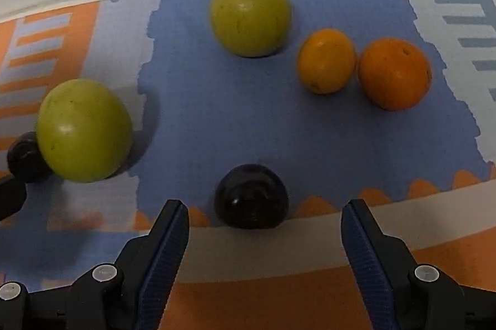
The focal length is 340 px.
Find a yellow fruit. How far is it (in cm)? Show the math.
Location: (326, 59)
Opposite edges: (301, 49), (352, 74)
Size in the image = √((352 - 301)² + (74 - 49)²) = 57 px
Physical size ≈ 3.0 cm
Distance from the camera = focal length · physical size / size in the image = 340 · 3.0 / 57 = 17.9 cm
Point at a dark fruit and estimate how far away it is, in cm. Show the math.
Location: (252, 197)
Opposite edges: (214, 196), (287, 196)
Size in the image = 287 - 214 = 73 px
Physical size ≈ 2.9 cm
Distance from the camera = focal length · physical size / size in the image = 340 · 2.9 / 73 = 13.5 cm
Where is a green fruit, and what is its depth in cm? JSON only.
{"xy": [85, 129], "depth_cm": 13.3}
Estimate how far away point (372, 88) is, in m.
0.172
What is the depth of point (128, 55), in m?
0.211
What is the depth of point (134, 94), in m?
0.192
